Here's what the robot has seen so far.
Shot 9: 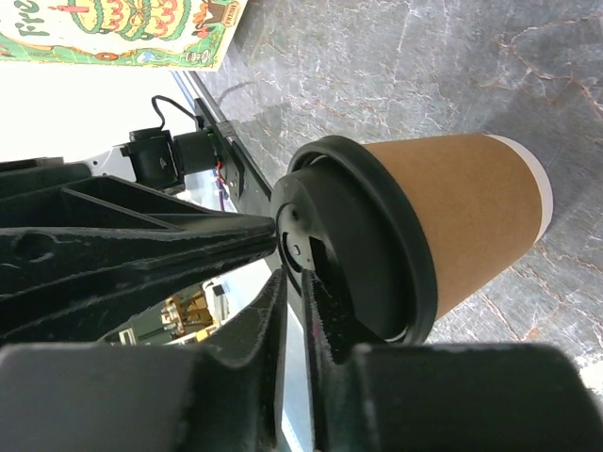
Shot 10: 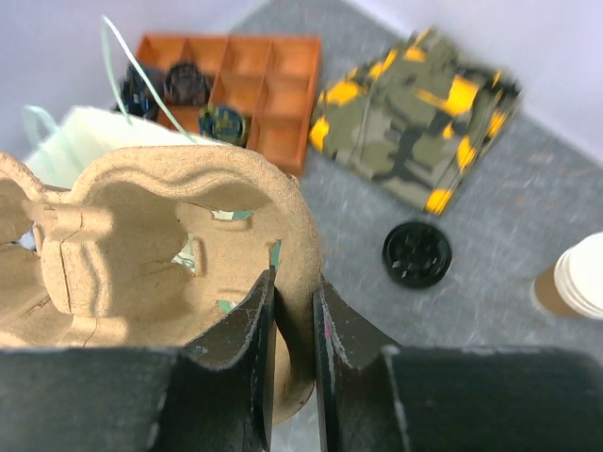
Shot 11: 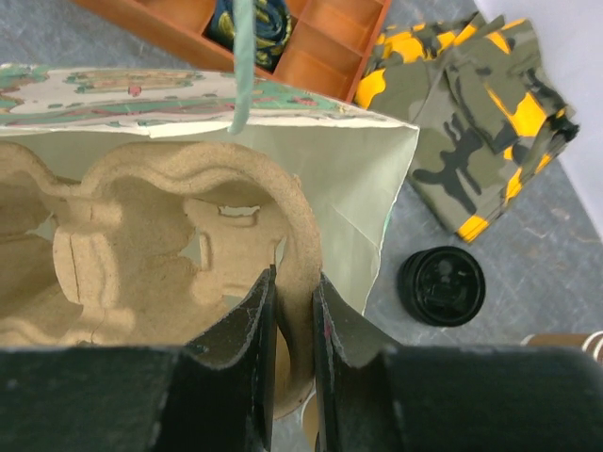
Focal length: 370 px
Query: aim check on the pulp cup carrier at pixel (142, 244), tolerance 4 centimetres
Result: No.
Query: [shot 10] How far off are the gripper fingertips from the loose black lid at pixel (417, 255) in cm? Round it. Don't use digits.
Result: Forty centimetres.
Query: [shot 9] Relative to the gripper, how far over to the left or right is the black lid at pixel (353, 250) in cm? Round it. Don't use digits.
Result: Right by two centimetres.
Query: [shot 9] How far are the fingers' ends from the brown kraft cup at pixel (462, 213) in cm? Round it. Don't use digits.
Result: Seven centimetres.
